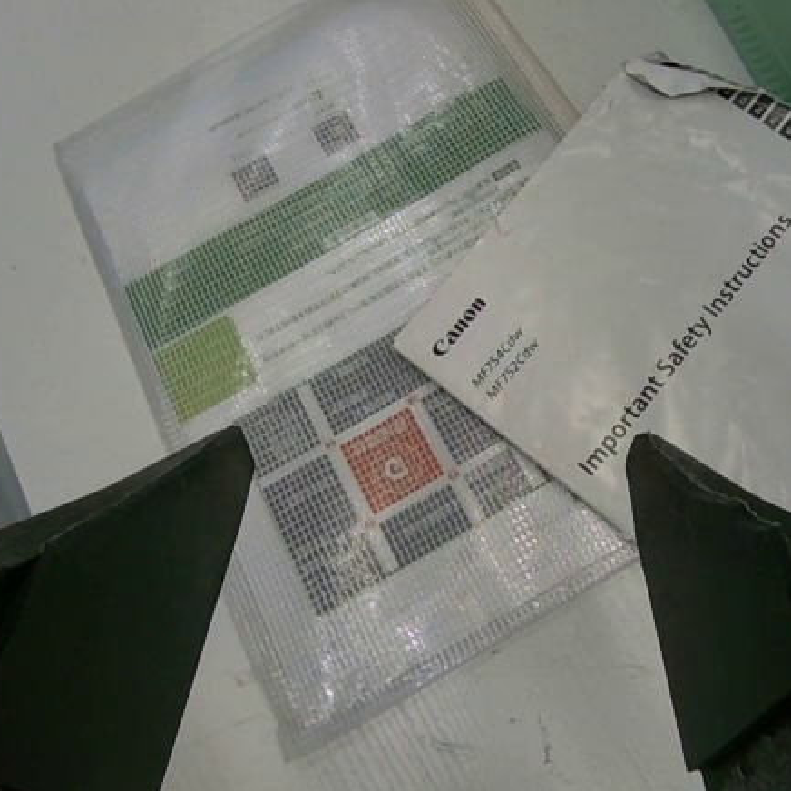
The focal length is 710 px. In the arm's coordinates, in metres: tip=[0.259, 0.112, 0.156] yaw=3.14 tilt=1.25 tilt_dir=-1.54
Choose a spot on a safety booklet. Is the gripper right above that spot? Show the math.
Safety booklet: at (757, 327)
Where the gripper would land: (491, 538)
Gap right in the image ≈ 0.107 m
Gap up in the image ≈ 0.078 m
Image right, in the arm's axes = (cos(yaw), sin(yaw)) = (cos(3.14), sin(3.14)) = (-1.000, 0.002)
Image up, in the arm's axes = (-sin(yaw), cos(yaw)) = (-0.002, -1.000)
Move = gap right * image right + gap up * image up = 0.107 * (-1.000, 0.002) + 0.078 * (-0.002, -1.000) = (-0.107, -0.078) m
Goal = tip + move = (0.259, 0.112) + (-0.107, -0.078) = (0.152, 0.034) m
Length of the move = sqrt((-0.107)^2 + (-0.078)^2) = 0.132 m
Lined up (within 0.02 m)? 0.132 >= 0.02, so no
